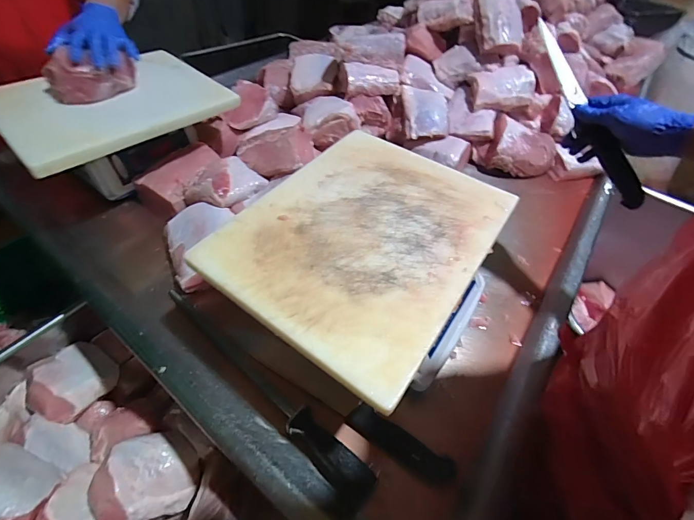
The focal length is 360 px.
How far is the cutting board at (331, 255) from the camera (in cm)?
49.0
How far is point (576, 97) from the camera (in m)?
0.51
